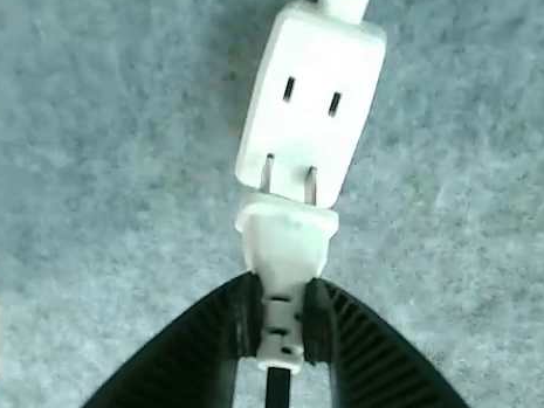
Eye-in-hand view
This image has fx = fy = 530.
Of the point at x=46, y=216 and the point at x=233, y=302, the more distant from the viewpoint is the point at x=46, y=216.
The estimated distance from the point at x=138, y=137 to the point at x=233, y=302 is 72 mm.
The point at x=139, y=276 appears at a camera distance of 191 mm.
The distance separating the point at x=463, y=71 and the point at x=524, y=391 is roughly 120 mm.
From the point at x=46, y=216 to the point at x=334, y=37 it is 119 mm.
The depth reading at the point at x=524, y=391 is 184 mm.
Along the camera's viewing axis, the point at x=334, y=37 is 122 mm out.
